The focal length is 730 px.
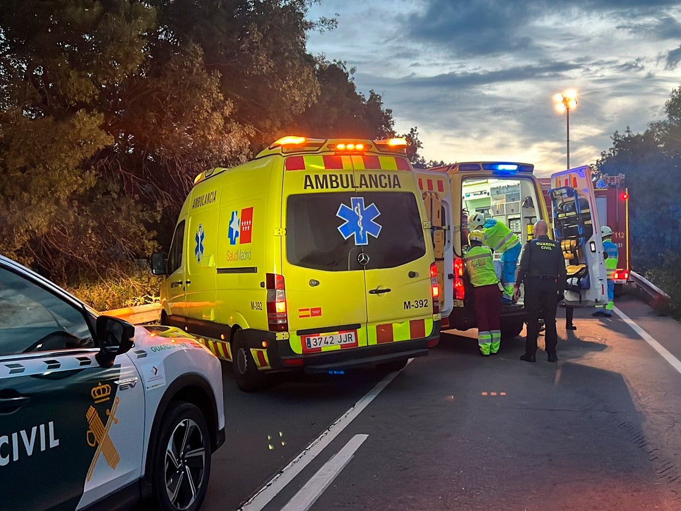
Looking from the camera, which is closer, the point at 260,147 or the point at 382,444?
the point at 382,444

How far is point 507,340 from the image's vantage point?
36.2ft

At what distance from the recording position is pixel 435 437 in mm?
5783

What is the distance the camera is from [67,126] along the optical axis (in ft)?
41.8

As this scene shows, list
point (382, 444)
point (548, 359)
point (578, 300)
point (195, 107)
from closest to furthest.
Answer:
point (382, 444)
point (548, 359)
point (578, 300)
point (195, 107)

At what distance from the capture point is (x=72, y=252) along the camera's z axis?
51.1ft

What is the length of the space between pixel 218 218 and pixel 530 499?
4.97 m

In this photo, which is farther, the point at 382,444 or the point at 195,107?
the point at 195,107

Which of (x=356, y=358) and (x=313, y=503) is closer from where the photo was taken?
(x=313, y=503)

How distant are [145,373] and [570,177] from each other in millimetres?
9925

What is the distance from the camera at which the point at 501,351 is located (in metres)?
10.1

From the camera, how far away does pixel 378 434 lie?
589 centimetres

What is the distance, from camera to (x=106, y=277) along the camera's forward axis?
16.8 metres

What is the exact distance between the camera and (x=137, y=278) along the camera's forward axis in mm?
17476

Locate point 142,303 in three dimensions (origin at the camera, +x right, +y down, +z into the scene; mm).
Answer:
(-4567, 1115, 16852)

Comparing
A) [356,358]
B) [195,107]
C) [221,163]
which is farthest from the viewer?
[221,163]

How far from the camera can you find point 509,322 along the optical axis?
416 inches

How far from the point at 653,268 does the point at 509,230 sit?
16.6 meters

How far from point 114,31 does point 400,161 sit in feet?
25.0

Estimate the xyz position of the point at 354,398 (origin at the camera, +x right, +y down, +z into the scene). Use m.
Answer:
(0.14, 1.42, 7.26)

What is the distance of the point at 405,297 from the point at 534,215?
5.44 m

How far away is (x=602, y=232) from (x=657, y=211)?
23012mm

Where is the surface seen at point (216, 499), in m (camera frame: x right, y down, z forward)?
(-0.77, 1.51, 4.52)
